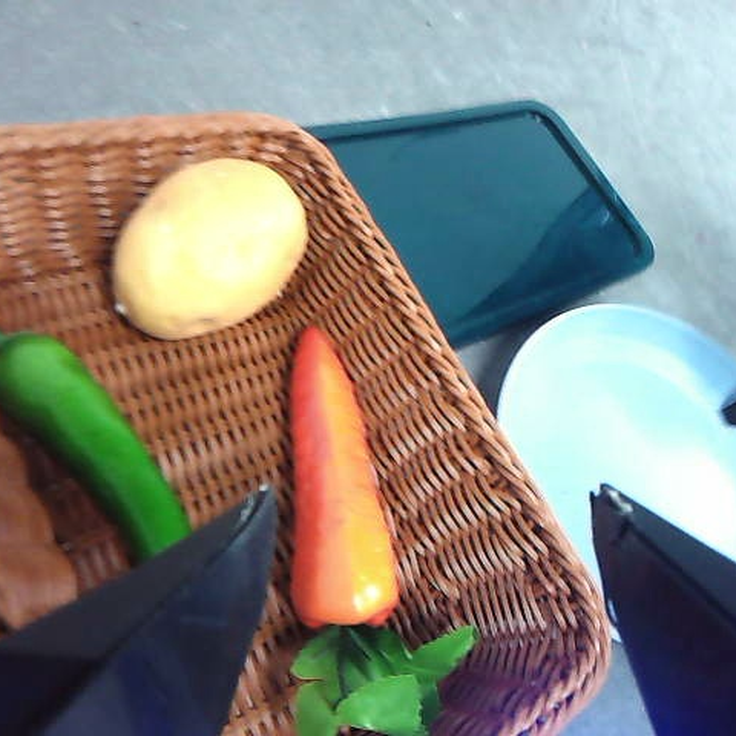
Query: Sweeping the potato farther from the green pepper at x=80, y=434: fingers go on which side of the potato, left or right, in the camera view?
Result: left
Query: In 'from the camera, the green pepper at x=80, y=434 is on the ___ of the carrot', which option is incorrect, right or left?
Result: right
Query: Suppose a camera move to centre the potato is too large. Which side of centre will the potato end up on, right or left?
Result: right
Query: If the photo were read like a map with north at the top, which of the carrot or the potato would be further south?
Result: the carrot
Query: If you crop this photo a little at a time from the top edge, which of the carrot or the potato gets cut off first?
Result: the potato
